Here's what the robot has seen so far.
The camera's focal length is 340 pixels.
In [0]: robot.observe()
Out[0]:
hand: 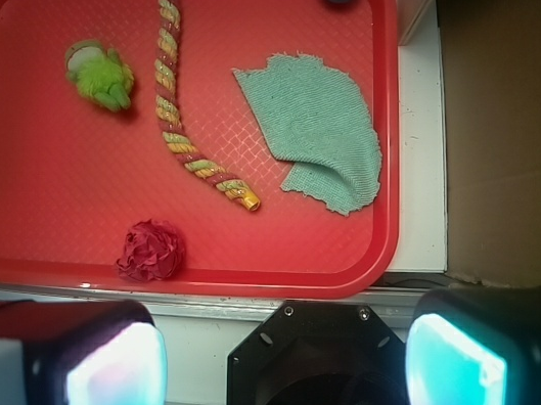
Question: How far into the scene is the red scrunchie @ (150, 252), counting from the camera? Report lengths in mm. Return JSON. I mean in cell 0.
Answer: {"answer_mm": 254}

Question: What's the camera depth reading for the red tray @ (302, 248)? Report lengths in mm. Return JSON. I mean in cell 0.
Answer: {"answer_mm": 283}

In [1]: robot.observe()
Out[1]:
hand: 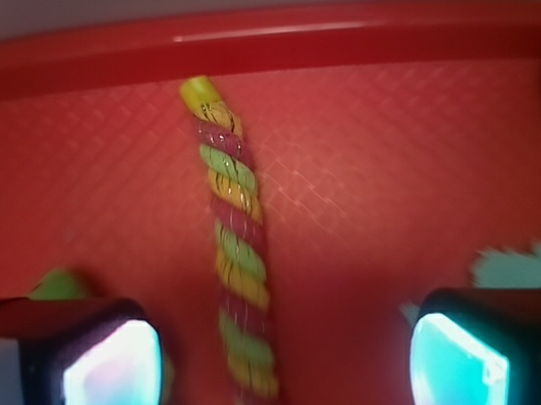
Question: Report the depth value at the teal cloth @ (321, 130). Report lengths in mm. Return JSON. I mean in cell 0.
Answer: {"answer_mm": 285}

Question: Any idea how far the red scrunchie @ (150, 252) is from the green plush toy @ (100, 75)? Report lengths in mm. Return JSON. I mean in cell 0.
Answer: {"answer_mm": 150}

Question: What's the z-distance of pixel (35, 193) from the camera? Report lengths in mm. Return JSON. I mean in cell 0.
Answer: {"answer_mm": 292}

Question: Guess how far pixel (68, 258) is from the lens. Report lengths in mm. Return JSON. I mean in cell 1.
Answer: {"answer_mm": 135}

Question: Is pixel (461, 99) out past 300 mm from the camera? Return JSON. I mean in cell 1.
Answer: {"answer": false}

